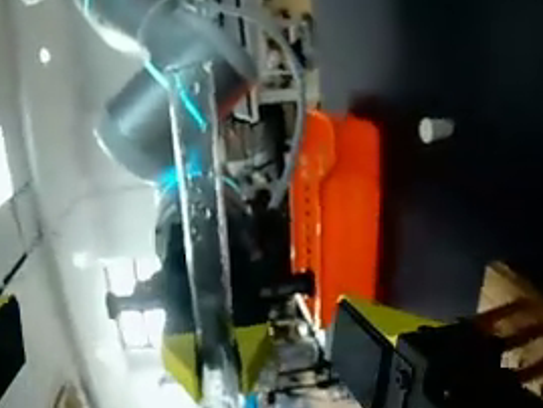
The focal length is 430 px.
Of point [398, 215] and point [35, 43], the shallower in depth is point [398, 215].
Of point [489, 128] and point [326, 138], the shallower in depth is point [489, 128].
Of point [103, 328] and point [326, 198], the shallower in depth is point [326, 198].
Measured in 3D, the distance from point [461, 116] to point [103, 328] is 584 centimetres.
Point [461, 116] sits 35 centimetres from the camera.
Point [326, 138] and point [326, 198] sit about 15 centimetres from each other.
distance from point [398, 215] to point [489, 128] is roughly 21 centimetres
